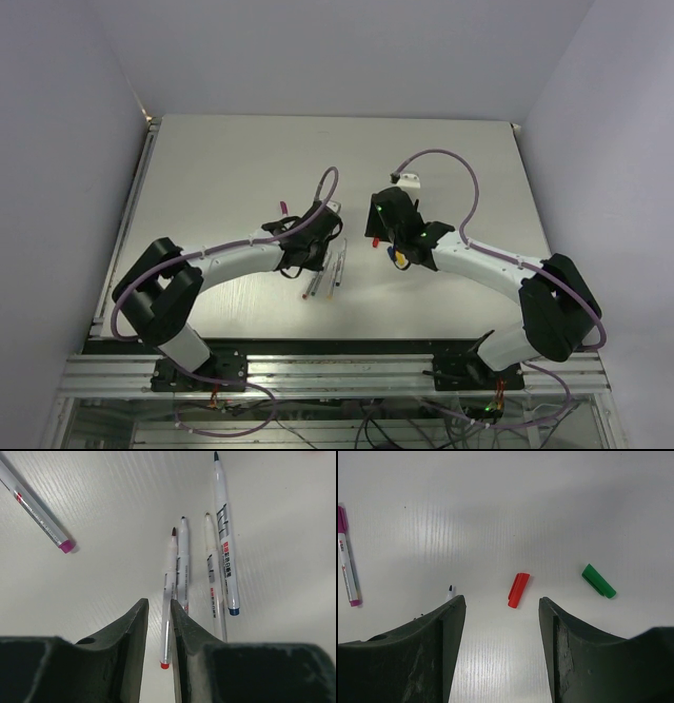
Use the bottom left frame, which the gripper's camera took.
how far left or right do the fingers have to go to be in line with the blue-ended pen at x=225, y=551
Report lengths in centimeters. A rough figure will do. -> Just about 5 centimeters to the right.
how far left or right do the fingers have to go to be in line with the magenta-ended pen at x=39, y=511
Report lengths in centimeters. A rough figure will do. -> Just about 10 centimeters to the left.
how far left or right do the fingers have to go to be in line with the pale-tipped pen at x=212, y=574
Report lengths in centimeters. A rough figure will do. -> Just about 4 centimeters to the right.
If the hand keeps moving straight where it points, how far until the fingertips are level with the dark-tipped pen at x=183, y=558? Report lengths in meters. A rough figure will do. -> 0.04 meters from the fingertips.
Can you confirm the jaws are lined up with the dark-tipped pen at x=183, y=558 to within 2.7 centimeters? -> yep
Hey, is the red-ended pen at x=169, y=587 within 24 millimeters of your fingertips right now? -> nope
